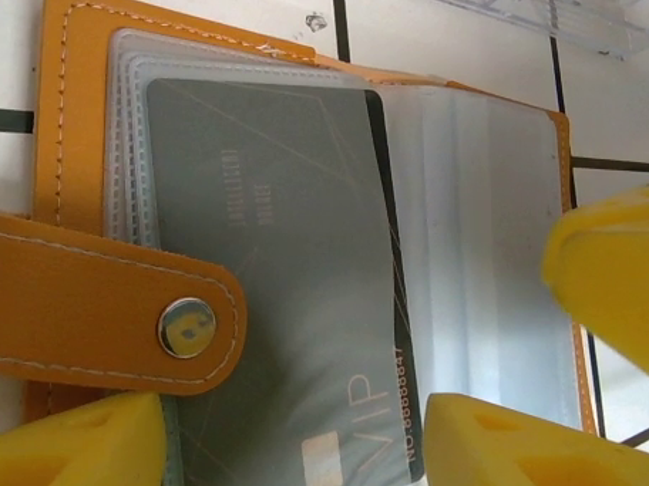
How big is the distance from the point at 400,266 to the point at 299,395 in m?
0.037

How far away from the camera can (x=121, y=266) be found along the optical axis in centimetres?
8.1

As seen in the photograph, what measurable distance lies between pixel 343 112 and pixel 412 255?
0.035 meters

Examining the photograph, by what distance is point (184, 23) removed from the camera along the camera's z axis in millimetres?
107

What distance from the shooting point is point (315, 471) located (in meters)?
0.109

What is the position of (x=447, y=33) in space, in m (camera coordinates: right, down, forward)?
(0.036, -0.062, 0.165)

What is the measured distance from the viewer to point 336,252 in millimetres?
116

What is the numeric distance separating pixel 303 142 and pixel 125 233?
4.0cm

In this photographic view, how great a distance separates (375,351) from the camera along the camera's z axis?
0.394 ft

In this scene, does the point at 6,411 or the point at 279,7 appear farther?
the point at 279,7

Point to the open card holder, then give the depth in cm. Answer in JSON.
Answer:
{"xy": [61, 154], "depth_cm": 8.9}

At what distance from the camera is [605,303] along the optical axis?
0.103 metres

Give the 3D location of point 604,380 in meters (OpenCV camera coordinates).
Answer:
(0.095, 0.047, 0.201)

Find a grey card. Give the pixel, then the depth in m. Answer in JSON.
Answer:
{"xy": [261, 269], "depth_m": 0.106}

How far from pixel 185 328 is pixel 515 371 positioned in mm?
96

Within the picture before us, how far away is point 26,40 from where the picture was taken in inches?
3.65

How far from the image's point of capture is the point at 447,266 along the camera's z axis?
0.136m

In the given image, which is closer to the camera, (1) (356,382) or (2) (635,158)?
(1) (356,382)

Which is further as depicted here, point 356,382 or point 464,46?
point 464,46
